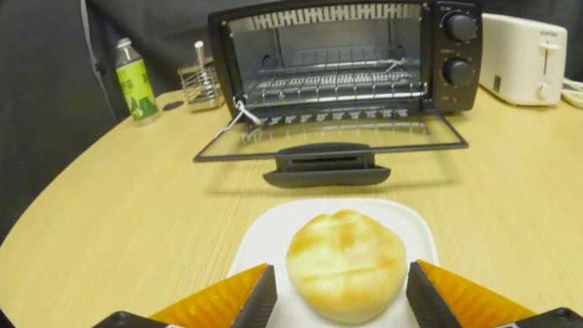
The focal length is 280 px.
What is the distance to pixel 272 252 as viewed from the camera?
7.65 inches

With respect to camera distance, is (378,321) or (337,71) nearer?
(378,321)

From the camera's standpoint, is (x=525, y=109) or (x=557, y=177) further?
(x=525, y=109)

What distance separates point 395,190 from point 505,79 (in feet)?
0.992

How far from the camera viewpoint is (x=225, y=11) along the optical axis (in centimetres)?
28.7

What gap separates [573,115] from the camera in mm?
281

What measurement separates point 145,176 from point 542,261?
42.7cm

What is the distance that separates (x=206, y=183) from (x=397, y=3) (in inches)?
11.99

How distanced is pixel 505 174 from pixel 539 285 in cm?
13.7

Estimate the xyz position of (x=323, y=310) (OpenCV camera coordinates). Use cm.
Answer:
(1.3, 8.3, 12.4)

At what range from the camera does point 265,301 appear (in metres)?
0.126

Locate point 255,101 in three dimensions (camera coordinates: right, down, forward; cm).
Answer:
(-5.3, -10.0, 39.0)

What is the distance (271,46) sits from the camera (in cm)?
45.7

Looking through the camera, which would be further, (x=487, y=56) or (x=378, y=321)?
(x=487, y=56)

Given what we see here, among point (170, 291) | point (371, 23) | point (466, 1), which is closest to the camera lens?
point (170, 291)

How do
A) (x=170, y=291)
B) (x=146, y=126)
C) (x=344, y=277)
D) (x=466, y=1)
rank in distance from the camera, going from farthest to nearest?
(x=146, y=126)
(x=466, y=1)
(x=170, y=291)
(x=344, y=277)

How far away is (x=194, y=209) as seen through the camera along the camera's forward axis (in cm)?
26.2

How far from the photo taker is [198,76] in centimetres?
49.7

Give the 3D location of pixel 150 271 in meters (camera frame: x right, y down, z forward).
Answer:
(-0.120, 0.098, 0.197)

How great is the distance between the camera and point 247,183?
0.935ft

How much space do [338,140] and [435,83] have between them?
0.142 metres

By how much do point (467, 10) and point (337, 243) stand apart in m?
0.309

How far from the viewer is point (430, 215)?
19.5cm
